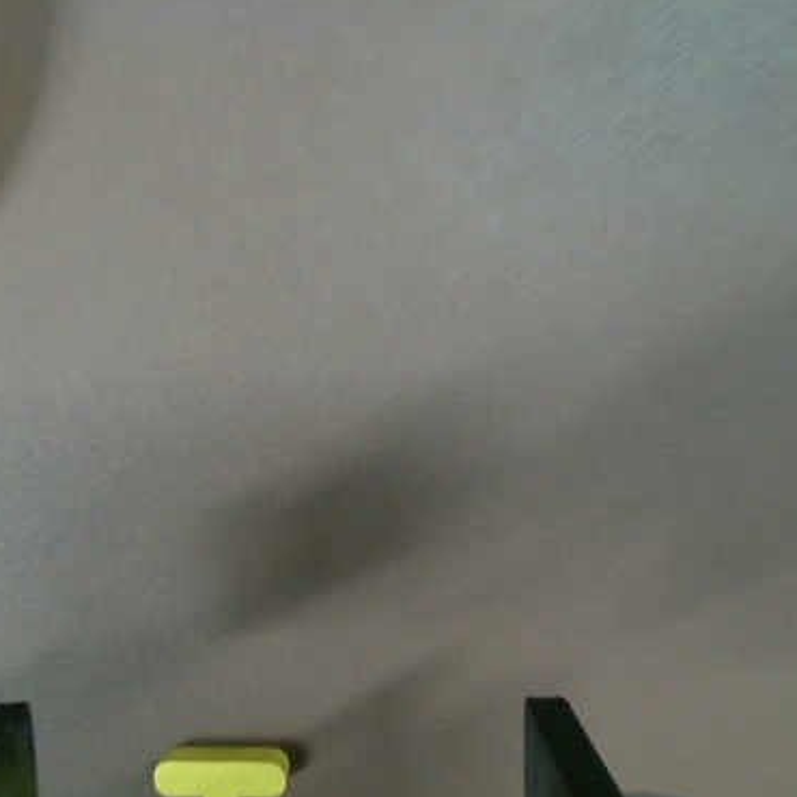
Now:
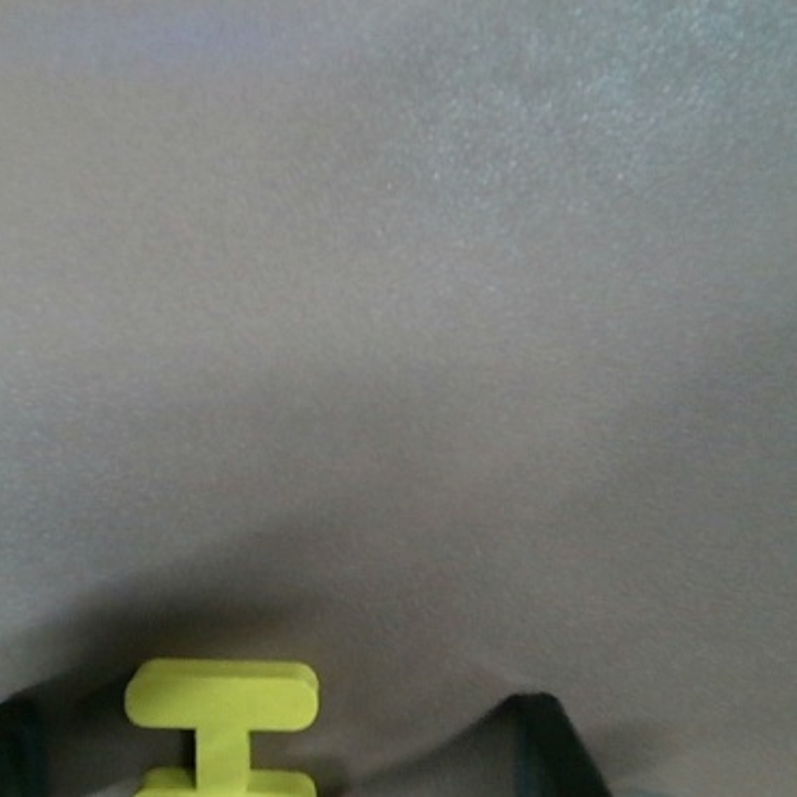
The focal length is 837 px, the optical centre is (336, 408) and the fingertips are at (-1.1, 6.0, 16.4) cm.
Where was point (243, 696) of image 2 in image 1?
[235, 774]
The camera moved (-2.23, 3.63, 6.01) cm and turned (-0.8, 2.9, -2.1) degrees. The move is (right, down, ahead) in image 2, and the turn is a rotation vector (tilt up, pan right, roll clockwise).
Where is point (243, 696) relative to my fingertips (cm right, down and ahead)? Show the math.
Same point in image 1: (235, 774)
Lens distortion: small
Without the rotation = (235, 774) rotated by (0.8, -2.9, 2.1) degrees = (179, 758)
Disparity in x = 179 - 243 = -64 px
Pixels from centre = 179 - 336 = -157 px
Depth = (focal length · move right - pixels from centre · move ahead) / disparity = (837 · (-2.23) - (-157) · 6.01) / (-64) = (-1866.51 - (-943.57)) / (-64) = -922.94 / (-64) = 14.4 cm
Right of the camera = (x - centre x) · depth / focal length = (243 - 336) · 14.4 / 837 = -1.6 cm
Down from the camera = (y - centre y) · depth / focal length = (696 - 408) · 14.4 / 837 = 5.0 cm
From the fingertips = (right, down, depth) - fingertips = (-1.6, 5.0, 14.4) - (-1.1, 6.0, 16.4) = (-0.5, -1.0, -2.0) cm
Between the fingers? maybe
